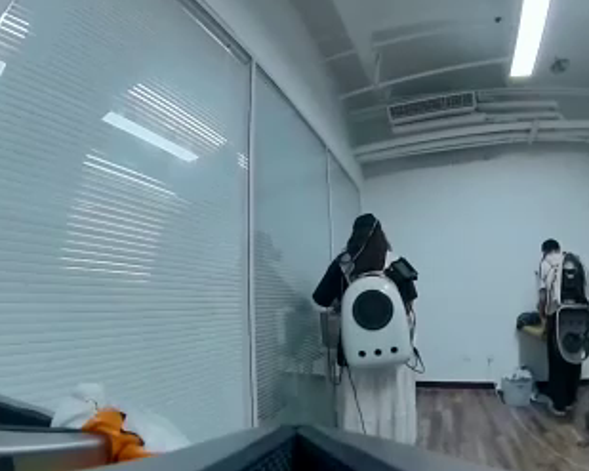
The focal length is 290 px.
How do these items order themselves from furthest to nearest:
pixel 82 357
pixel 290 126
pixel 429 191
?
pixel 429 191
pixel 290 126
pixel 82 357

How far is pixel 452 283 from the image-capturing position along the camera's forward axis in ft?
9.104

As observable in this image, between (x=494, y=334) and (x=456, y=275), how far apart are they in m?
0.738

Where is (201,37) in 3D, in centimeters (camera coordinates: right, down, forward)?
(-40.2, -88.1, 114.2)

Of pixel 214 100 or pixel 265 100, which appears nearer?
pixel 214 100

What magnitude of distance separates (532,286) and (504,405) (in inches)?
48.50

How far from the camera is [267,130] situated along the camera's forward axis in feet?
5.025

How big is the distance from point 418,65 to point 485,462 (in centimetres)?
328.4

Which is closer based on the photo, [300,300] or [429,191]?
[300,300]

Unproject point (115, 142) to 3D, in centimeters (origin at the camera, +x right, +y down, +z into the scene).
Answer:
(-50.8, -28.1, 74.8)

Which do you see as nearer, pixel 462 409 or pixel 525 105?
pixel 462 409

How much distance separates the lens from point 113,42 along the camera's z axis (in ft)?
2.468

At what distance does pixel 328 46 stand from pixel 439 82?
4.000 feet

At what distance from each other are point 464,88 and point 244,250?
303.1 centimetres

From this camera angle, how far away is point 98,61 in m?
0.704

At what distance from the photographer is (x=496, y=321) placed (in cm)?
248.1

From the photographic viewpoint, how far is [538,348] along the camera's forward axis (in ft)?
7.266

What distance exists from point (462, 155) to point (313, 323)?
264.4cm

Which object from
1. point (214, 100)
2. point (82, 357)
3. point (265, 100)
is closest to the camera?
point (82, 357)

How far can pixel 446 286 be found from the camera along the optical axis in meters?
2.790

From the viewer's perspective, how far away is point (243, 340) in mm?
1111

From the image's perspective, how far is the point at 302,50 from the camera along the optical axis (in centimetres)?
210.8

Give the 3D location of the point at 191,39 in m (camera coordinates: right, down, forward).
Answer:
(-0.422, -0.831, 1.082)
